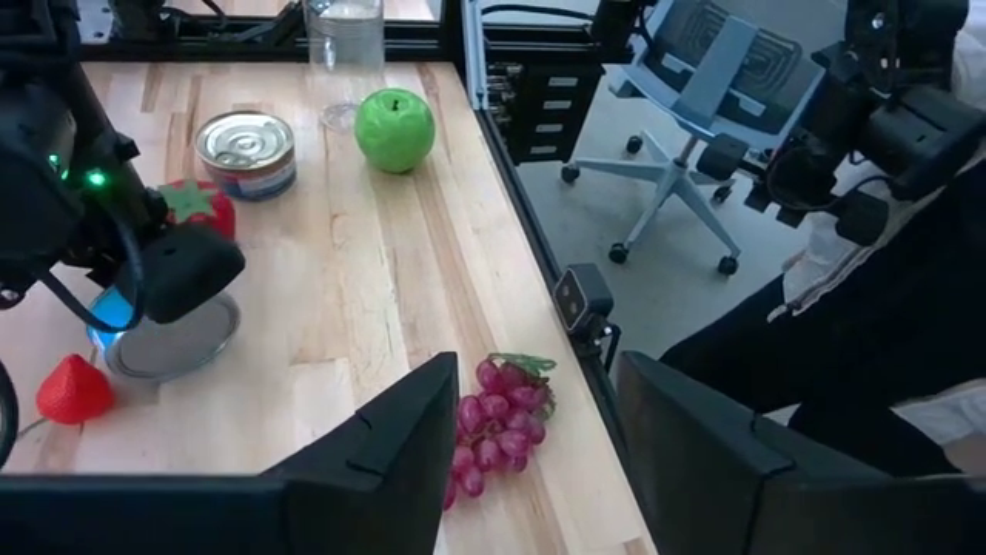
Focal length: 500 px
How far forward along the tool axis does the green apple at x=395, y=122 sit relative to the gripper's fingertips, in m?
0.407m.
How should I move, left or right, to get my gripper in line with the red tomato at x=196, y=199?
Left.
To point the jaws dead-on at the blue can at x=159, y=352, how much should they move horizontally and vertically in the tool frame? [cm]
Left by 25.8cm / down by 11.6cm.
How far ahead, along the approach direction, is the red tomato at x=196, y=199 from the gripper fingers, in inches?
11.5in.
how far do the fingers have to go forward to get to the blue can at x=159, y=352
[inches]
8.8in.
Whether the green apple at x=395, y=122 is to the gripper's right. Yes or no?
No.
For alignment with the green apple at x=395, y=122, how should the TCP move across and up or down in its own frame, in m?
Left by 0.110m / up by 0.036m.
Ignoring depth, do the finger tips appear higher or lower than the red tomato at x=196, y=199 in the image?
Lower.
